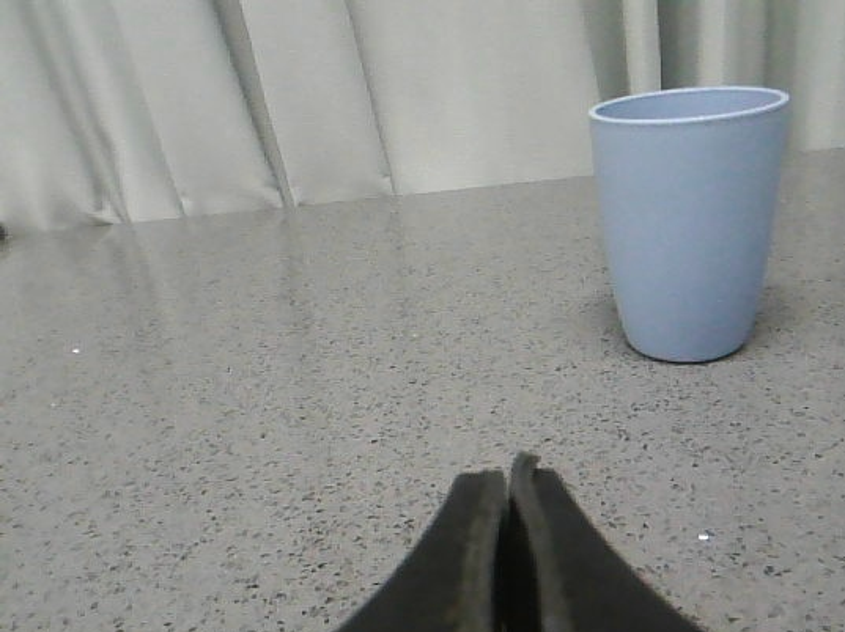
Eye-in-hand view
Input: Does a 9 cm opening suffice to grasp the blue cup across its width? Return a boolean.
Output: True
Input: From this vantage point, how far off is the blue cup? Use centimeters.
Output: 28.3
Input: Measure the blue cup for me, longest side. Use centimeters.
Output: 12.2
